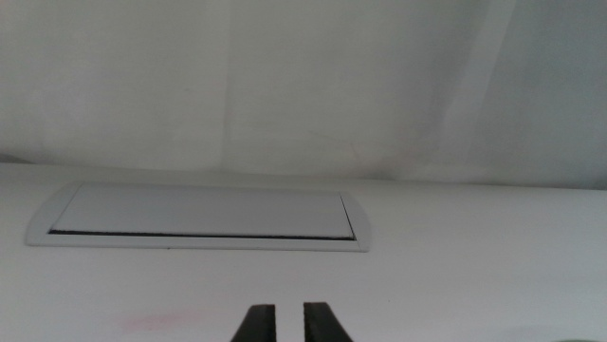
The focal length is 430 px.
(1) How far does the white panel at (202, 216) lie from the point of view of this shot, in cm? Round it. Number only.
Solution: 46
(2) Distance from point (195, 320) to the white panel at (202, 216), in cm? Round it. Number only.
Solution: 15
(3) Give me the difference in range between point (211, 177) and point (458, 239), the first being farther. In cm, please. Round it. Number only.
Solution: 8
(4) What's the length of the vector from point (355, 279) to point (404, 98), in cm? Round it. Number only.
Solution: 24
